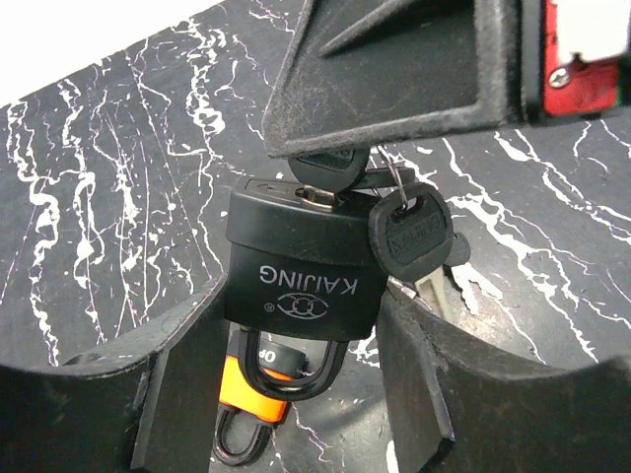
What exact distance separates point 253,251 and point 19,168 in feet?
1.256

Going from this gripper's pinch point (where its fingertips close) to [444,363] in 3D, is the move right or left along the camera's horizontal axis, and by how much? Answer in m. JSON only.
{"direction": "right", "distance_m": 0.027}

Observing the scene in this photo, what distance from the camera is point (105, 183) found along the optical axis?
0.349 metres

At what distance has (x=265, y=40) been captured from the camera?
1.332ft

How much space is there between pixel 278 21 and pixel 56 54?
0.843 feet

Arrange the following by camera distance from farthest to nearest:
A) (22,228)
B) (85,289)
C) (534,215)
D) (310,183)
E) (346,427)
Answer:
(22,228) → (85,289) → (534,215) → (346,427) → (310,183)

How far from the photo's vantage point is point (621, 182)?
26.0 cm

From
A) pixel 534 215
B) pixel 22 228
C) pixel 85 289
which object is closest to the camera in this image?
pixel 534 215

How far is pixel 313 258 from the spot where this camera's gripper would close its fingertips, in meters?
0.032

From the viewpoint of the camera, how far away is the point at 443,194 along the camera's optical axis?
28.1 cm

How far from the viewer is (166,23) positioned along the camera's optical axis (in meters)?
0.455

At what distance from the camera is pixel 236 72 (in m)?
0.390

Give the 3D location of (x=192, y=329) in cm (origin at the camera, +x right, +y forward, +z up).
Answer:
(-2.9, 9.7, -2.3)

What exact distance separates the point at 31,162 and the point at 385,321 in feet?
1.351

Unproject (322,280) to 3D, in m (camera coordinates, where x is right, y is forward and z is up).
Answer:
(0.005, 0.124, -0.013)

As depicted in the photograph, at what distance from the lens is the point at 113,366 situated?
0.218 ft

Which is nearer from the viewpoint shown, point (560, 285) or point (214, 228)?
point (560, 285)

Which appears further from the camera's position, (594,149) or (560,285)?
(594,149)

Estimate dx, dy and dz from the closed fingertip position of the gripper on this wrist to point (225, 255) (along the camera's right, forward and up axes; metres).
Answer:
(-0.061, 0.141, 0.006)

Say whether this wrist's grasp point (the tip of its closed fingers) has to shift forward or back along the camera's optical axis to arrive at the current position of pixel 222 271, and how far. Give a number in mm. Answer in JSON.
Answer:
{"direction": "forward", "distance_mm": 136}

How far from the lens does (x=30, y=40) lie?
1.369ft

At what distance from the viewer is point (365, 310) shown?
129mm

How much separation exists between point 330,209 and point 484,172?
21.0 centimetres

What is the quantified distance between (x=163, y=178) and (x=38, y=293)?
0.442 ft

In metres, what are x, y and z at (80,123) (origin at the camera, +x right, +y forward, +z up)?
(-0.237, 0.398, 0.120)

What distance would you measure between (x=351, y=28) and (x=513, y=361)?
76 millimetres

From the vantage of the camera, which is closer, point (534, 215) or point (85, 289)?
point (534, 215)
